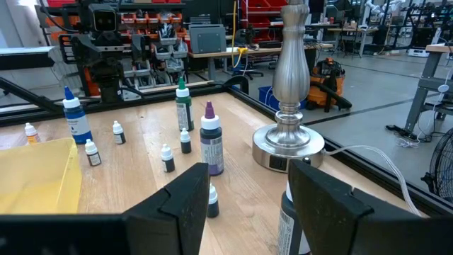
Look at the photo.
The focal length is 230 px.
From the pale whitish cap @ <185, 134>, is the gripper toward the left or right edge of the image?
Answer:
right
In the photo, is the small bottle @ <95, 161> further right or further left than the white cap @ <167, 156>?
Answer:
left
